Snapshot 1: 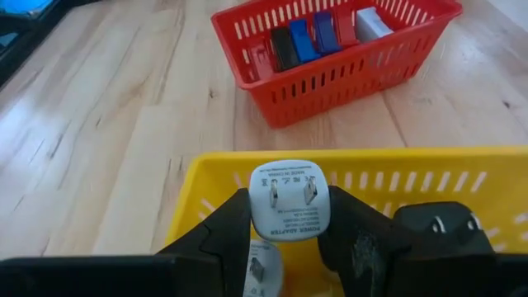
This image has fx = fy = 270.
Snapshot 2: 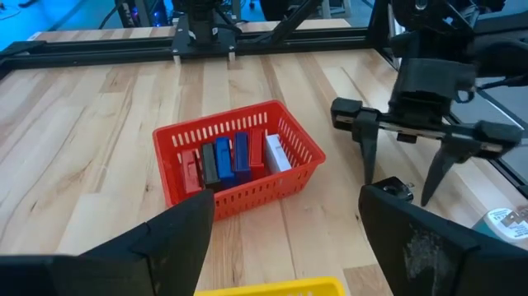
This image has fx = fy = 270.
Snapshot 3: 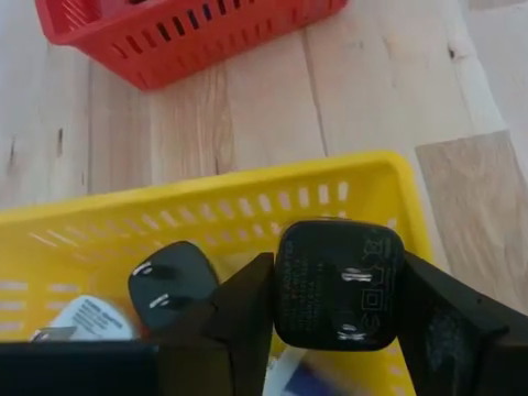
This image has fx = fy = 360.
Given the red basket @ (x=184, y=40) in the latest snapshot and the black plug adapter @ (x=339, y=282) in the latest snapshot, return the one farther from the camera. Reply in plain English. Of the pair the red basket @ (x=184, y=40) in the latest snapshot and the black plug adapter @ (x=339, y=282) in the latest snapshot, the one farther out is the red basket.
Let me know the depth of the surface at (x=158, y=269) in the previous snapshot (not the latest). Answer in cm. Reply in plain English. The camera is separated from the surface at (x=158, y=269) in the previous snapshot (not the latest) by 6.2 centimeters.
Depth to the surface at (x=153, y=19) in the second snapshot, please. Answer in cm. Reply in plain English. Looking through the camera, the surface at (x=153, y=19) in the second snapshot is about 191.1 centimeters away.
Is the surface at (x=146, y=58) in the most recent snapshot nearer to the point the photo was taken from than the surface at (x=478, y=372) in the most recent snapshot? no
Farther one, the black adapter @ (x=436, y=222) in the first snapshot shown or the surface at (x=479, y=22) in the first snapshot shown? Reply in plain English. Of the black adapter @ (x=436, y=222) in the first snapshot shown and the surface at (x=479, y=22) in the first snapshot shown, the more distant from the viewpoint is the surface at (x=479, y=22) in the first snapshot shown.
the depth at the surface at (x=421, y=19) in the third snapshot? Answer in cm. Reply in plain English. Seen from the camera, the surface at (x=421, y=19) in the third snapshot lies at a depth of 19.0 centimeters.
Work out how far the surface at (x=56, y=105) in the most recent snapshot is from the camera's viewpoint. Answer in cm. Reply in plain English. Looking through the camera, the surface at (x=56, y=105) in the most recent snapshot is about 21.1 centimeters away.
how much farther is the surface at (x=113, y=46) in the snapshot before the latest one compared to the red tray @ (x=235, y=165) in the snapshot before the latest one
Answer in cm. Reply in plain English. The surface at (x=113, y=46) in the snapshot before the latest one is more remote from the camera than the red tray @ (x=235, y=165) in the snapshot before the latest one by 26.5 centimeters.
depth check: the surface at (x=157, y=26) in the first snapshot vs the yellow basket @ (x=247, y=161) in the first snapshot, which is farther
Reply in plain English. Between the surface at (x=157, y=26) in the first snapshot and the yellow basket @ (x=247, y=161) in the first snapshot, the one lying at greater depth is the surface at (x=157, y=26) in the first snapshot.
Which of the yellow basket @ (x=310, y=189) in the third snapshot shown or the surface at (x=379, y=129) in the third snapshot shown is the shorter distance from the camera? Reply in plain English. When the yellow basket @ (x=310, y=189) in the third snapshot shown and the surface at (x=379, y=129) in the third snapshot shown are compared by distance to the camera, the closer is the yellow basket @ (x=310, y=189) in the third snapshot shown.
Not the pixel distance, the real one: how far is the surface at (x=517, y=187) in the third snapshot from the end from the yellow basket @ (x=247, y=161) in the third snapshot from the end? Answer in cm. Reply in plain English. The yellow basket @ (x=247, y=161) in the third snapshot from the end lies at a distance from the surface at (x=517, y=187) in the third snapshot from the end of about 11.4 centimeters.
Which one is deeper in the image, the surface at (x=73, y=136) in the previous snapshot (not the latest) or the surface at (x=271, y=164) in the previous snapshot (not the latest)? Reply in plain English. Out of the surface at (x=271, y=164) in the previous snapshot (not the latest) and the surface at (x=73, y=136) in the previous snapshot (not the latest), the one further from the camera is the surface at (x=73, y=136) in the previous snapshot (not the latest).
